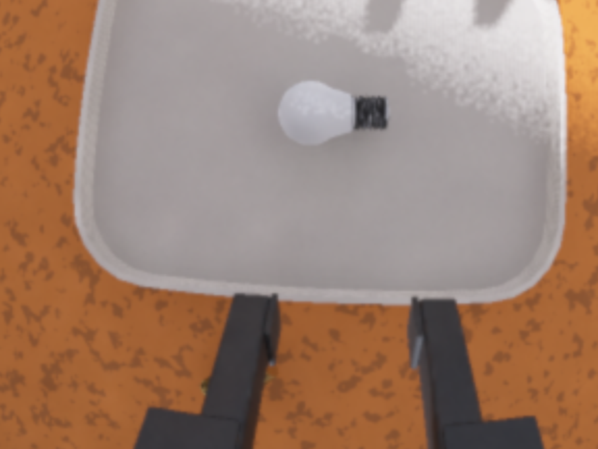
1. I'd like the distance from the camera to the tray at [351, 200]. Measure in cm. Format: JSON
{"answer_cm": 22}
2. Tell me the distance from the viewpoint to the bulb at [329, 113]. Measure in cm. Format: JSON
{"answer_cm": 19}
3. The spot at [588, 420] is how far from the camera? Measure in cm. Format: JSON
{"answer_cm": 23}
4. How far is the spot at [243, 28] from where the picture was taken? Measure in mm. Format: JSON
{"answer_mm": 217}
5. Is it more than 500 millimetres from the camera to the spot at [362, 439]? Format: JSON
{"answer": false}
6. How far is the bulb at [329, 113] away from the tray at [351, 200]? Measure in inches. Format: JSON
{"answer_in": 2}
